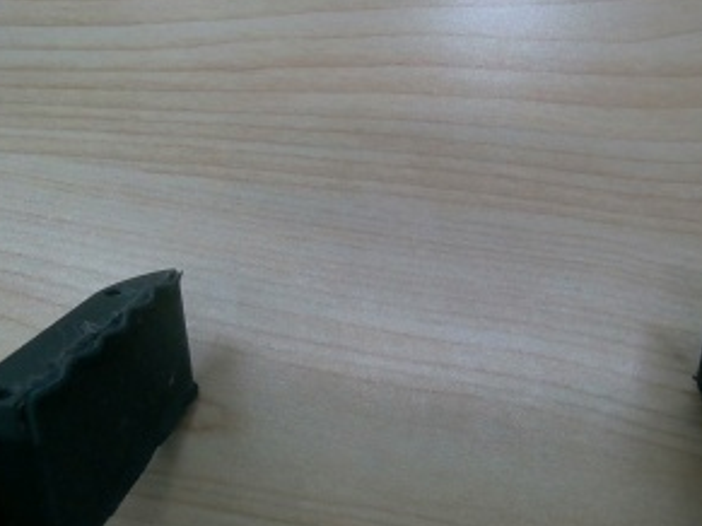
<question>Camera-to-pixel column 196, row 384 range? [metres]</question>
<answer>~0.129 meters</answer>
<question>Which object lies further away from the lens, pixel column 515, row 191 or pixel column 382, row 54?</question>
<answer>pixel column 382, row 54</answer>
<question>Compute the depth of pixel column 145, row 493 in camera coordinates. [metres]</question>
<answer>~0.121 meters</answer>
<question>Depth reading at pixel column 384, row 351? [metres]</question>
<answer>~0.127 meters</answer>
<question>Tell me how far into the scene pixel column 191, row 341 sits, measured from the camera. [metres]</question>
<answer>~0.134 meters</answer>
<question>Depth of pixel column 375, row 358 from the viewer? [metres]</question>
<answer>~0.127 meters</answer>
